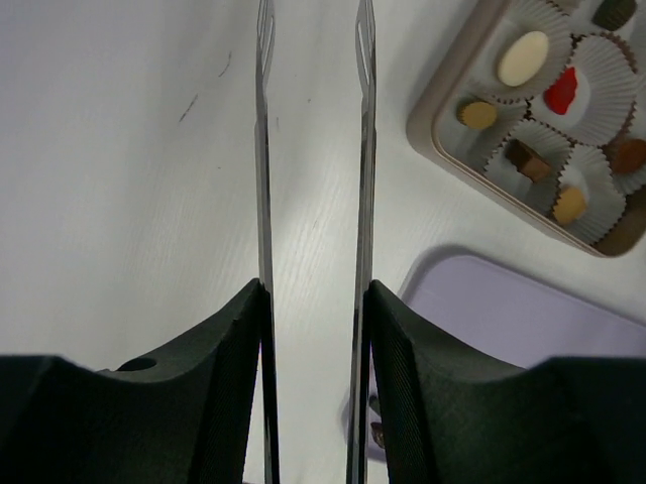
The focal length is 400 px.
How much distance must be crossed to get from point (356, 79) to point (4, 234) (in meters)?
0.293

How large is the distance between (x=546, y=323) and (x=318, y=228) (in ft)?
0.759

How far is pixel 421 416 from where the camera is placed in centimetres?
6.3

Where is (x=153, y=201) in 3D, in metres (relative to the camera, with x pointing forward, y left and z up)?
(0.303, 0.131, 0.033)

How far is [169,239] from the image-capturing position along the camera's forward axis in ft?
1.025

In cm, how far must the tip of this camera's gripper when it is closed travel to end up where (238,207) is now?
18.0

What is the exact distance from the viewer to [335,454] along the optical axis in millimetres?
386

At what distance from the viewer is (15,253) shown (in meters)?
0.306

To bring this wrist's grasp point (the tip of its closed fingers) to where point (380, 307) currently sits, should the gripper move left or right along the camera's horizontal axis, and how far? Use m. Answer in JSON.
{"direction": "right", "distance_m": 0.020}

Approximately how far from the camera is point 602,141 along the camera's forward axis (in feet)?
0.959

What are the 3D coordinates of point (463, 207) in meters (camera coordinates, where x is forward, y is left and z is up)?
(0.327, -0.116, 0.031)

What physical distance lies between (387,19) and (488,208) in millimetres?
167

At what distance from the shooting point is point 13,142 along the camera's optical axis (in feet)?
0.928

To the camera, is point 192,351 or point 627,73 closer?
point 192,351

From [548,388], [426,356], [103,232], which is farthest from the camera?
[103,232]

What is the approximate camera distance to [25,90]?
0.899 feet

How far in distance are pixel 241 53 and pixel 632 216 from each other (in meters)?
0.318

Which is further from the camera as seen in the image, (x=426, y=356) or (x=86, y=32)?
(x=86, y=32)

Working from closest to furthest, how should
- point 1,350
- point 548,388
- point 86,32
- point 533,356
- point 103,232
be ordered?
point 548,388
point 86,32
point 103,232
point 1,350
point 533,356

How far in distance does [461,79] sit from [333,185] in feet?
0.386

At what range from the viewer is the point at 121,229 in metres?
0.307

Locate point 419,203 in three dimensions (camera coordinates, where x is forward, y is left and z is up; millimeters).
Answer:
(323, -78, 33)

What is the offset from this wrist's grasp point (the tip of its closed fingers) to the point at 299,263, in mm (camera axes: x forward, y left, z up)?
(179, 17, 2)

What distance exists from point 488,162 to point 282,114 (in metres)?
0.154

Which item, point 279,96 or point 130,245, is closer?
point 279,96

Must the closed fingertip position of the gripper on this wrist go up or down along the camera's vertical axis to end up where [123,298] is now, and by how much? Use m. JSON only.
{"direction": "down", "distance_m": 0.027}

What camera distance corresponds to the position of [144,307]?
32.7 cm
